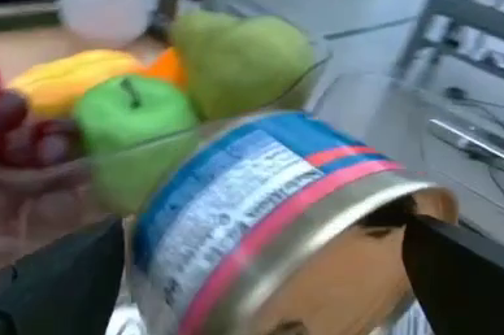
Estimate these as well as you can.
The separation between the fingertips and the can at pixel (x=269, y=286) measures 0.03m.
